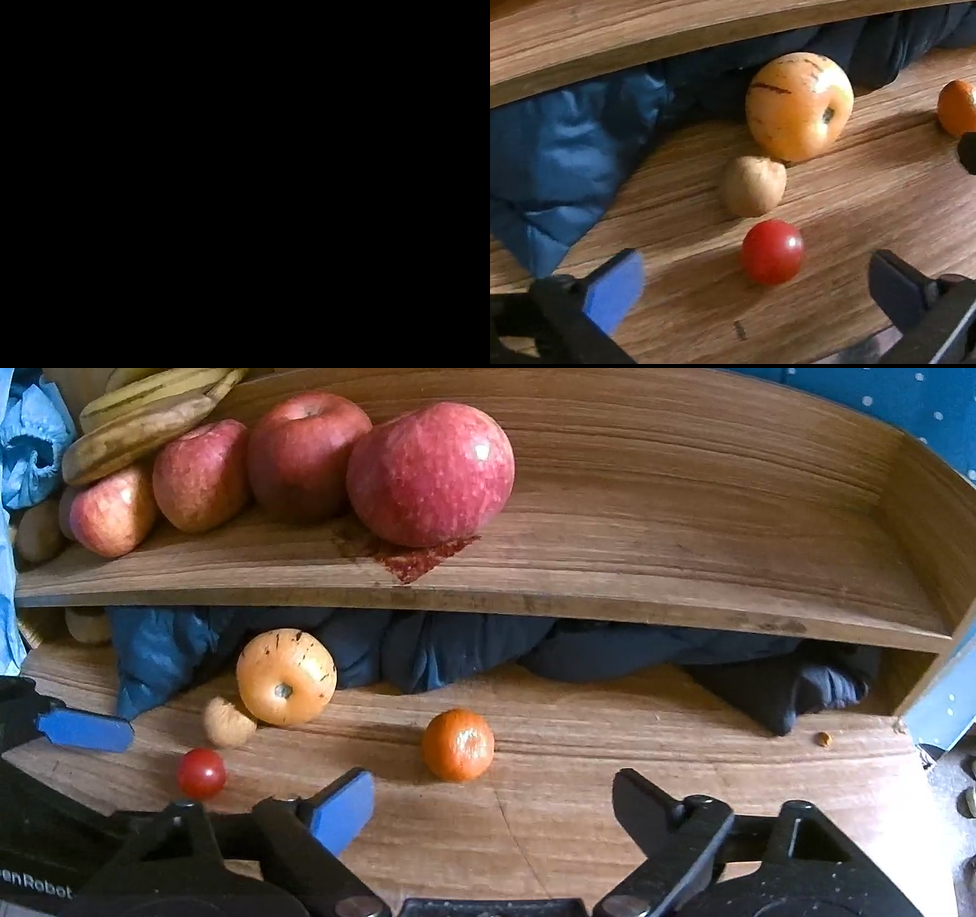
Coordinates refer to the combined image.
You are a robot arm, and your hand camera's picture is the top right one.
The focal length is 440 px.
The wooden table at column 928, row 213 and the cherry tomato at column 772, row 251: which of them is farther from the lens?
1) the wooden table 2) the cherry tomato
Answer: 1
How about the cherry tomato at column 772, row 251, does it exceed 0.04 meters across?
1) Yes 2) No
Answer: 2
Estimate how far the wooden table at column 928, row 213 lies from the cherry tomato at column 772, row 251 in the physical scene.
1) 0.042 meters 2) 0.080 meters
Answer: 2
